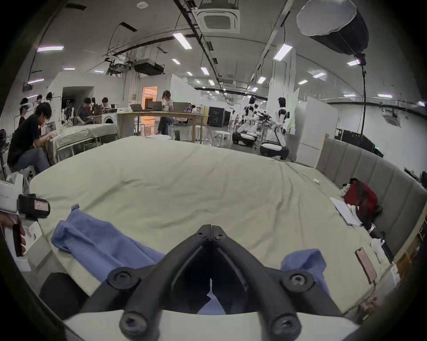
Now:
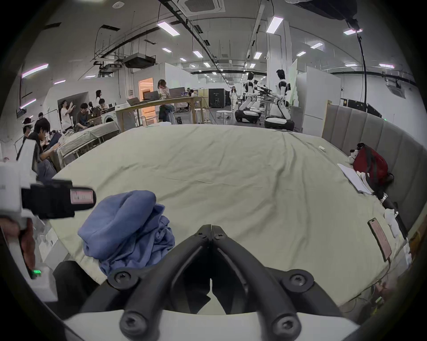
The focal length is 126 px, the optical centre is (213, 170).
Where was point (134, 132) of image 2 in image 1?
[134, 143]
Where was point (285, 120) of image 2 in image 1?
[280, 147]
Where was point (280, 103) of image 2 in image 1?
[277, 130]
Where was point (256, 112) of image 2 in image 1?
[253, 136]
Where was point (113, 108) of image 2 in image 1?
[115, 110]
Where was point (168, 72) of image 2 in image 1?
[173, 84]
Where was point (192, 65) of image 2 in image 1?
[197, 81]
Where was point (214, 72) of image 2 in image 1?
[217, 91]
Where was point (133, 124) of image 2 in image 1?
[131, 129]
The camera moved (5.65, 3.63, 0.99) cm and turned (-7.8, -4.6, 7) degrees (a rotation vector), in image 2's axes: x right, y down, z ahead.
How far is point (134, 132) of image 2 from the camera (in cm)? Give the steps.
Match in image 1: (134, 143)
Lens distortion: too large to triangulate
Estimated depth: about 97.2 cm
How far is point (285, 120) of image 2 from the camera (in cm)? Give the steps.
Match in image 1: (280, 147)
Lens distortion: too large to triangulate
Estimated depth: about 243.2 cm
